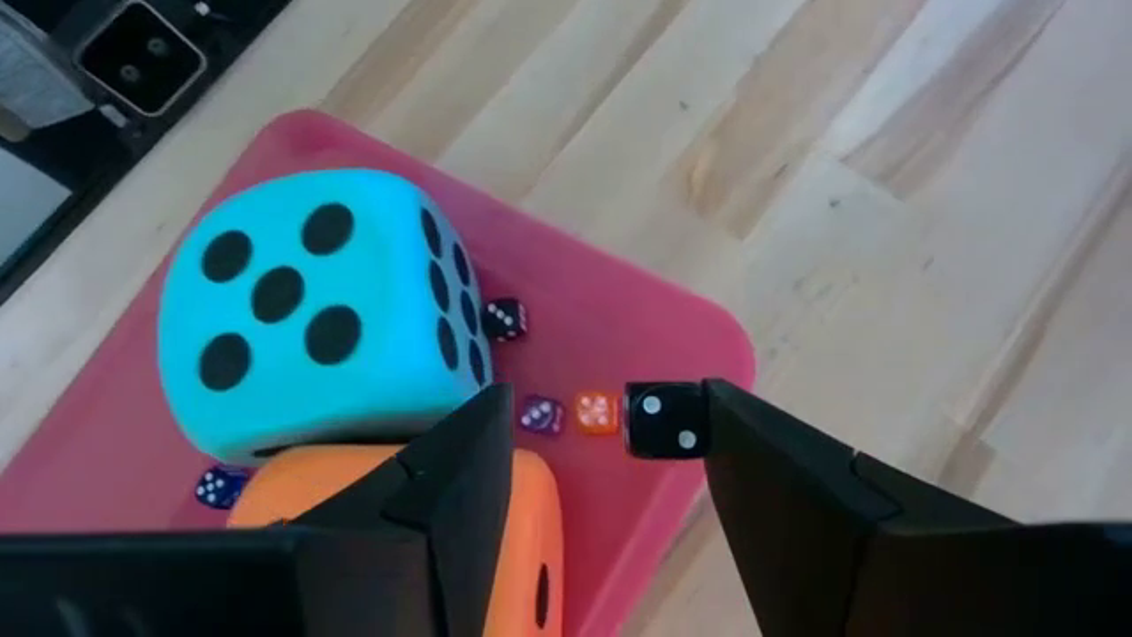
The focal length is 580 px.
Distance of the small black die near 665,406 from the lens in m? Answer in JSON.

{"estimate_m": 0.100}

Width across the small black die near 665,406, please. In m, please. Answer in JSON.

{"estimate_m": 0.014}

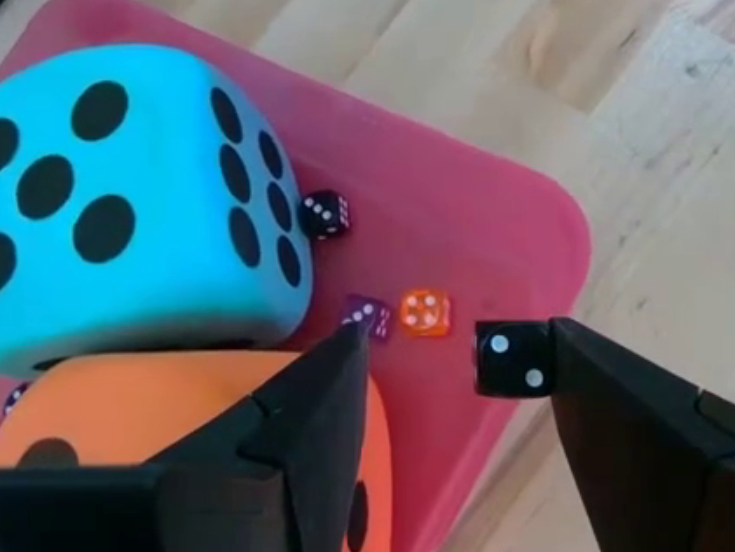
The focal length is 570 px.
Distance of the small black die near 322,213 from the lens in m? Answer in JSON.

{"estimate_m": 0.198}

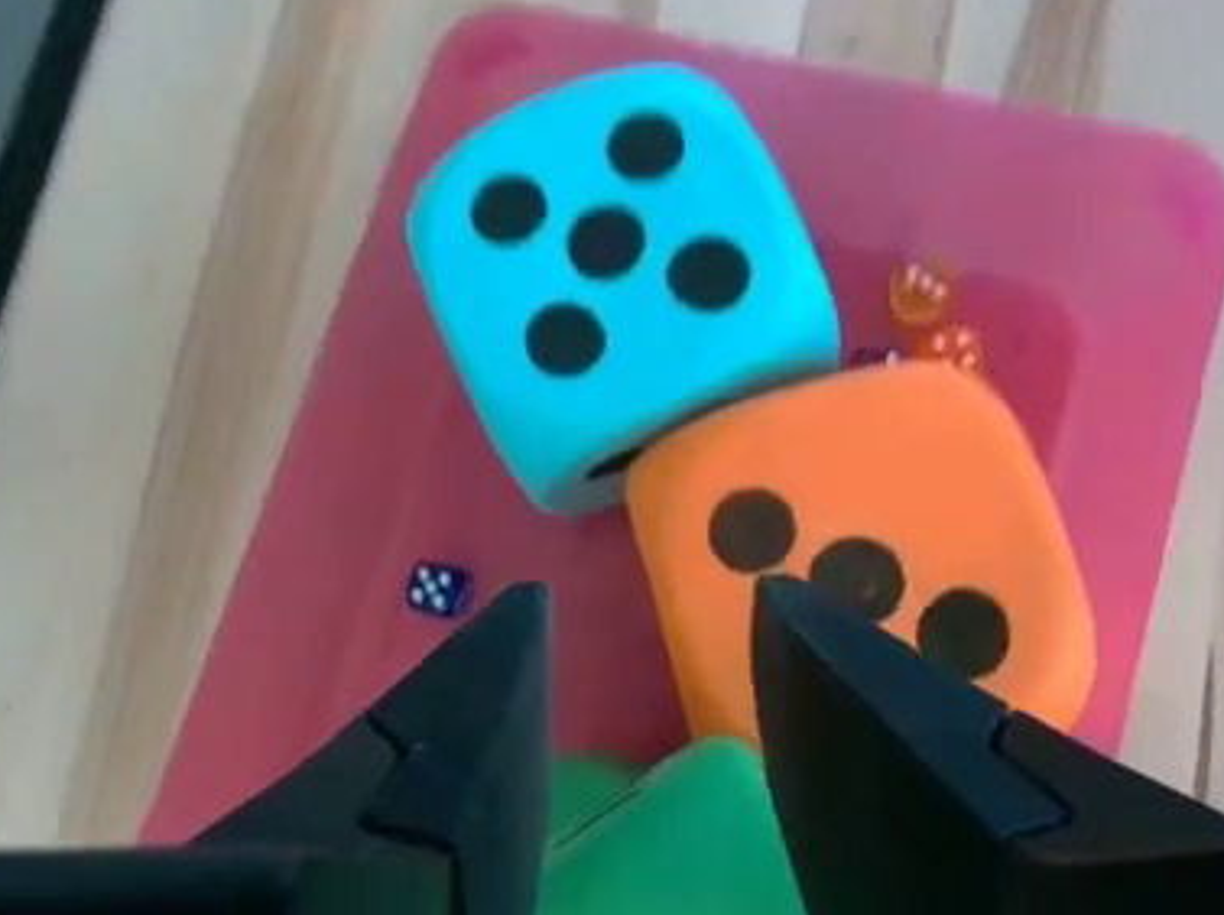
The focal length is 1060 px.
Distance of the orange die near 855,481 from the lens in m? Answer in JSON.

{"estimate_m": 0.205}

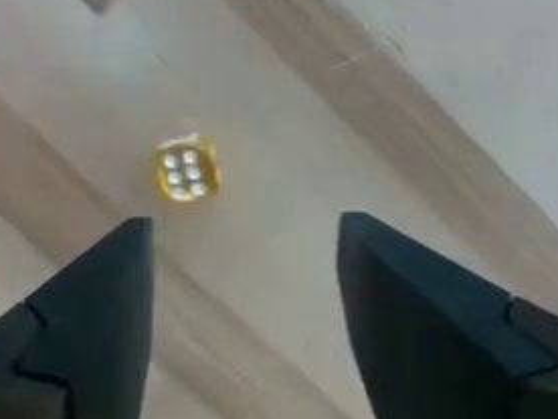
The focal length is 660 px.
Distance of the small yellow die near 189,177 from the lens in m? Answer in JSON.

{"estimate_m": 0.164}

